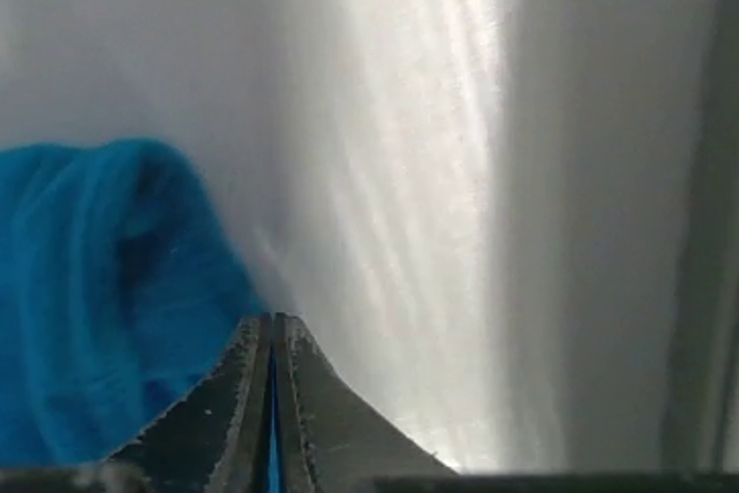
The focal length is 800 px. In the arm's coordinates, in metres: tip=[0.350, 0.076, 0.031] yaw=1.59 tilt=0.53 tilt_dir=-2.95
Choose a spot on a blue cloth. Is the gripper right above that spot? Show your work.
Blue cloth: at (9, 309)
Where the gripper would land: (279, 297)
Gap right in the image ≈ -0.055 m
Gap up in the image ≈ -0.001 m
Image right, in the arm's axes = (cos(yaw), sin(yaw)) = (cos(1.59), sin(1.59)) = (-0.019, 1.000)
Image up, in the arm's axes = (-sin(yaw), cos(yaw)) = (-1.000, -0.019)
Move = gap right × image right + gap up × image up = -0.055 × (-0.019, 1.000) + (-0.001) × (-1.000, -0.019) = (0.002, -0.055) m
New position = tip + move = (0.350, 0.076) + (0.002, -0.055) = (0.352, 0.021) m
Distance to move = √(0.002² + (-0.055)²) = 0.055 m
Lined up (within 0.02 m)? 0.055 ≥ 0.02, so no
